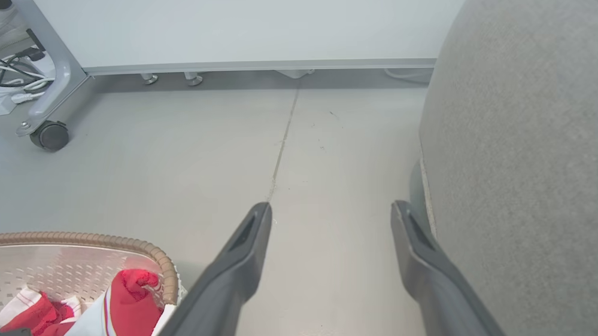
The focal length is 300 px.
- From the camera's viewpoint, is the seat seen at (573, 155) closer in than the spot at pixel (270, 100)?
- yes
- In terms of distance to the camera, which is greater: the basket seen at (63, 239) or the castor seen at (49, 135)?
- the castor
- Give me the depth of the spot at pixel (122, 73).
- around 26.0 in
